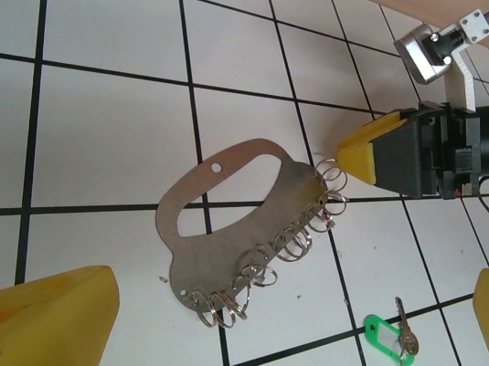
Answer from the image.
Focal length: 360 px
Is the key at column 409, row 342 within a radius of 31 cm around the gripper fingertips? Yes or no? Yes.
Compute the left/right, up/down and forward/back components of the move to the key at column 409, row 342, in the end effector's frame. 8.9 cm right; 18.2 cm down; 11.5 cm forward.
